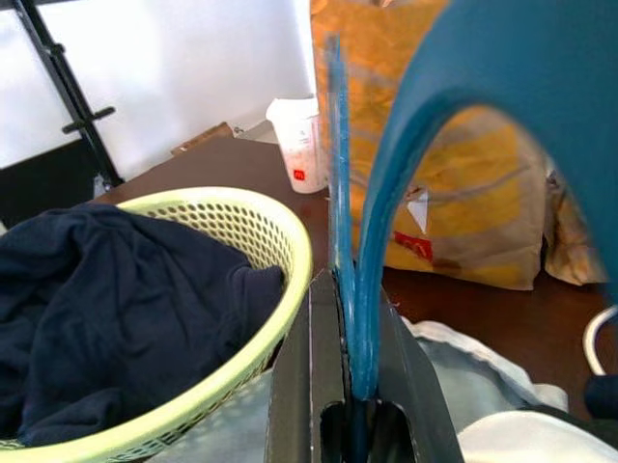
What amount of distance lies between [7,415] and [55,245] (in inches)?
6.29

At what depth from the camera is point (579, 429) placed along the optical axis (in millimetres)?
145

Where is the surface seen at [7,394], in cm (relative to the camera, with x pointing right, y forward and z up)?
(-20.7, 26.6, -11.6)

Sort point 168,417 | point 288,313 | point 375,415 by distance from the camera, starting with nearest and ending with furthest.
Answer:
point 375,415 < point 168,417 < point 288,313

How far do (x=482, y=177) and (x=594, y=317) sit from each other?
146mm

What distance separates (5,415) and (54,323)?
0.080 meters

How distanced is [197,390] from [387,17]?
24.8 centimetres

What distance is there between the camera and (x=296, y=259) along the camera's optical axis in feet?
1.018

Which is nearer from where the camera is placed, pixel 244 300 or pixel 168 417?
pixel 168 417

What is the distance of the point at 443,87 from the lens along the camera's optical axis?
4.4 centimetres

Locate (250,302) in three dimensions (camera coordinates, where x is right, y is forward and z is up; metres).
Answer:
(-0.047, 0.314, -0.062)

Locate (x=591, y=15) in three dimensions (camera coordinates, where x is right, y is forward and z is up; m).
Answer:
(0.025, 0.034, 0.018)

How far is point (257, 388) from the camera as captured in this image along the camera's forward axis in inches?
9.68

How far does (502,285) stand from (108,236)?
1.224 feet

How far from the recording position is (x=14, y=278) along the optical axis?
346 mm

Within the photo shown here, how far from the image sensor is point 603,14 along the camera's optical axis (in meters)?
0.033

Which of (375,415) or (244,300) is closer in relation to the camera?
(375,415)

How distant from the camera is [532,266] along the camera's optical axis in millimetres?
321

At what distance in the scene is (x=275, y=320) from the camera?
0.254 metres

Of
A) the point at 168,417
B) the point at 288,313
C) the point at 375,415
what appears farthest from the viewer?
the point at 288,313

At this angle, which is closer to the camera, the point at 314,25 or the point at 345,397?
the point at 345,397

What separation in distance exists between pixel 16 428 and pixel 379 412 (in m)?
0.306

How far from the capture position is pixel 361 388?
0.065 m
